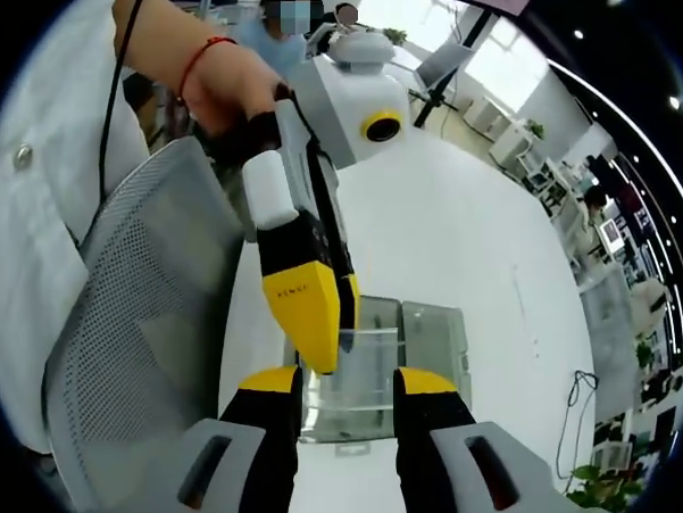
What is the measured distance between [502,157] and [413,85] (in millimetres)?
3258

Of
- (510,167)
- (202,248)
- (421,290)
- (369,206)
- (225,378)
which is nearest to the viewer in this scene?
(225,378)

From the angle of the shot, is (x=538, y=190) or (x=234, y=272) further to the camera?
(x=538, y=190)

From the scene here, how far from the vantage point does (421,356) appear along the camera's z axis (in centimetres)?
26.9

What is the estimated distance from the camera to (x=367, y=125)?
0.127 m

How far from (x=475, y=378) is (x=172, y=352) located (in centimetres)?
41.4

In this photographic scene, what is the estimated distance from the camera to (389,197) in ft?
1.439

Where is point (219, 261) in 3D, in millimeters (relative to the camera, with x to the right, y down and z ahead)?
(-152, 5, 273)

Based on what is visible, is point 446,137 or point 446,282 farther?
point 446,137

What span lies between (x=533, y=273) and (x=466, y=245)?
0.295 m

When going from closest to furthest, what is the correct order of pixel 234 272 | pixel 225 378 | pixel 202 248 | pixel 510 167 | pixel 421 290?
pixel 225 378, pixel 202 248, pixel 234 272, pixel 421 290, pixel 510 167

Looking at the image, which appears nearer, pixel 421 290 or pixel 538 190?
pixel 421 290

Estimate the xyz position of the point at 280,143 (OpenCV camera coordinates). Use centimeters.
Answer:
(-2.8, -5.0, 9.7)

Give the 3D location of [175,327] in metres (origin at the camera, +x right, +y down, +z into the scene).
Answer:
(-0.175, 0.072, 0.201)

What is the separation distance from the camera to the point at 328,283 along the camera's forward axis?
9.8cm

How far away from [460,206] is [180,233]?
1.832ft

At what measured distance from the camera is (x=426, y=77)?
2.151ft

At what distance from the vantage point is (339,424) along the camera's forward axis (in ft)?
0.719

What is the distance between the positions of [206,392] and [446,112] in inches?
193.59

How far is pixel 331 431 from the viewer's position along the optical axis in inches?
7.96

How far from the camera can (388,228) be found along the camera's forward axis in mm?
396

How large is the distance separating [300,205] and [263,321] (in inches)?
7.92

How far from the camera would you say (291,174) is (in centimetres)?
9.5
